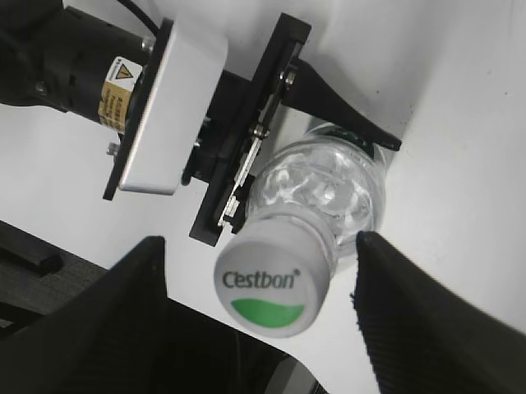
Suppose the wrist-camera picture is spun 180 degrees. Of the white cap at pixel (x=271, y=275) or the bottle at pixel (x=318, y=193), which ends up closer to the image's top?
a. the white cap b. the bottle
a

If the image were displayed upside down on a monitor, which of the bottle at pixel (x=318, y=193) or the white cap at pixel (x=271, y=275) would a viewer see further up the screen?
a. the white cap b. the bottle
a

